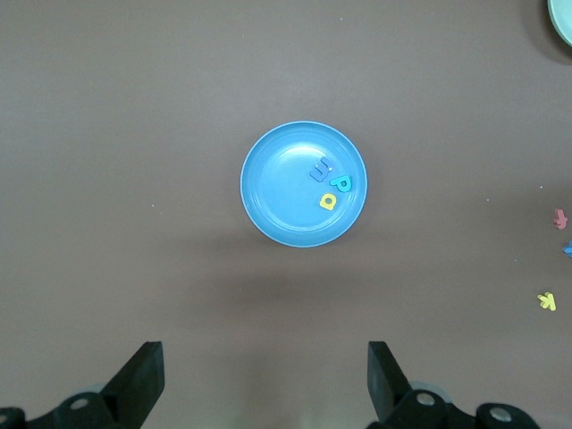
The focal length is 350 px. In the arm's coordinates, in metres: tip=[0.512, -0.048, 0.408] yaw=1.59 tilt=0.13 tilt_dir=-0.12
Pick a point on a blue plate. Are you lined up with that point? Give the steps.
Blue plate: pixel (277, 187)
Spot straight below the gripper: (286, 203)
Gap right in the picture ≈ -0.013 m
Gap up in the picture ≈ 0.026 m
Picture right, in the arm's axes = (cos(yaw), sin(yaw)) = (cos(1.59), sin(1.59)) = (-0.019, 1.000)
Picture up, in the arm's axes = (-sin(yaw), cos(yaw)) = (-1.000, -0.019)
Move = gap right × picture right + gap up × picture up = -0.013 × (-0.019, 1.000) + 0.026 × (-1.000, -0.019) = (-0.026, -0.013) m
New position = tip + move = (0.512, -0.048) + (-0.026, -0.013) = (0.486, -0.061) m
Length of the move = √((-0.026)² + (-0.013)²) = 0.029 m
Lined up (within 0.02 m)? 0.029 ≥ 0.02, so no
